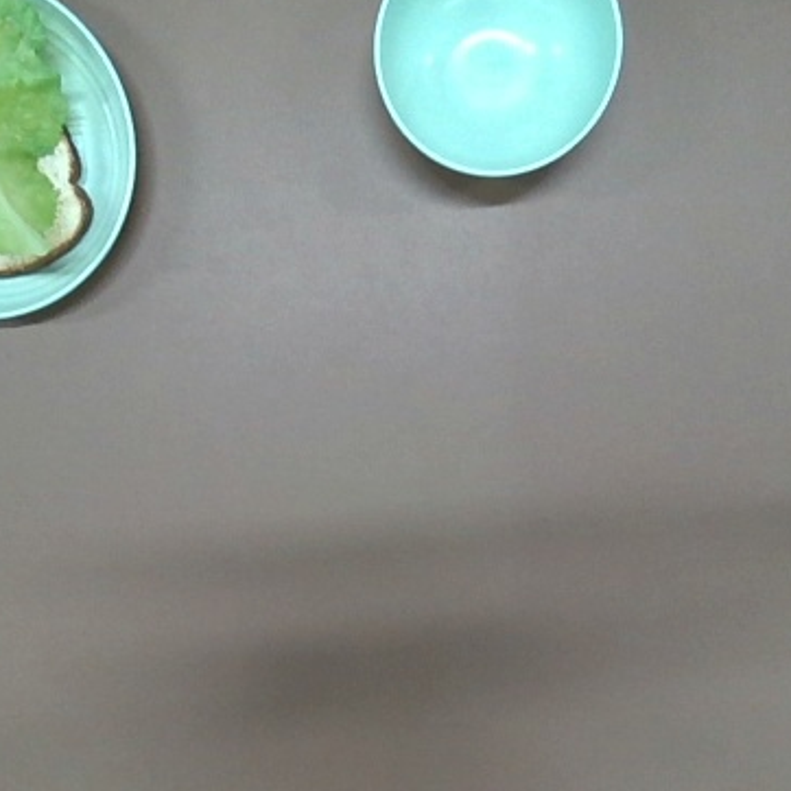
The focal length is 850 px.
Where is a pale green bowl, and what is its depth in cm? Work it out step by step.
Location: (497, 62)
Opposite edges: (376, 74), (619, 74)
Span in the image = 619 - 376 = 243 px
Real span ≈ 13.4 cm
Depth = focal length · real span / span in the image = 850 · 13.4 / 243 = 46.9 cm
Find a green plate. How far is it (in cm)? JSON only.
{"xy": [114, 154], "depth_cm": 50.8}
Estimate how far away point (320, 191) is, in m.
0.519
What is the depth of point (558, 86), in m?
0.494
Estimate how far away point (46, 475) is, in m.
0.553
